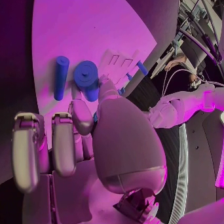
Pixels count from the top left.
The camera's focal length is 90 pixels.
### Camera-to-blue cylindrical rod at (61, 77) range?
Roughly 7.9 centimeters.

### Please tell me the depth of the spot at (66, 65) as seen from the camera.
Roughly 7.4 centimeters.

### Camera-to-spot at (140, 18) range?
Roughly 12.2 centimeters.

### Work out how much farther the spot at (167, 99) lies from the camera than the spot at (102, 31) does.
Roughly 26.3 centimeters.

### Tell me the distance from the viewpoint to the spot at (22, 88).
Roughly 6.2 centimeters.

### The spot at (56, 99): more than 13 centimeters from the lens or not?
Nope.

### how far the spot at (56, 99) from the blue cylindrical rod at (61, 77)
Roughly 3.3 centimeters.

